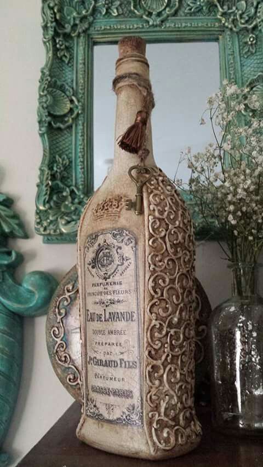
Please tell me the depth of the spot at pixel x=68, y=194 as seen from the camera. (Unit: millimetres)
749 mm.
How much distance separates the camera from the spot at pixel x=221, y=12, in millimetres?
776 mm.
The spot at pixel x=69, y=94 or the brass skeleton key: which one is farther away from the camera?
The spot at pixel x=69, y=94.
